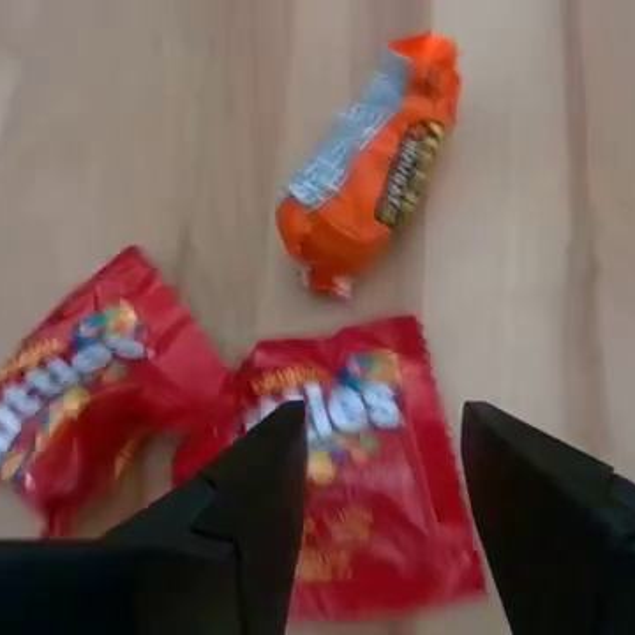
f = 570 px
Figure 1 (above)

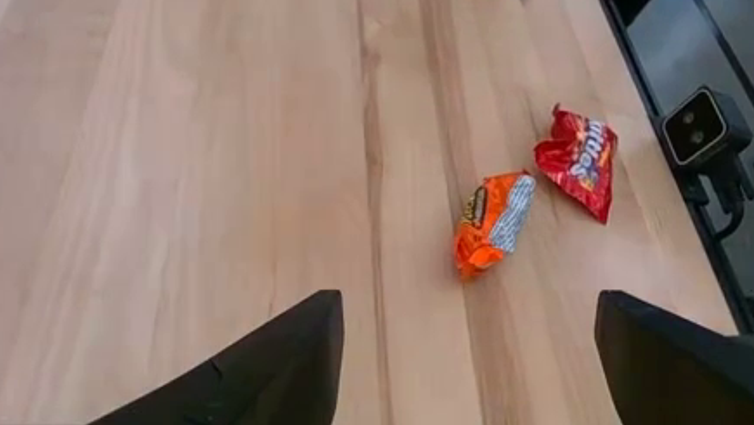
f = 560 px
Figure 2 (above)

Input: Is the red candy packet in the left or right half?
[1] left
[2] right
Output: [2]
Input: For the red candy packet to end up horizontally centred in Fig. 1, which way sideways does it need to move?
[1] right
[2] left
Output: [1]
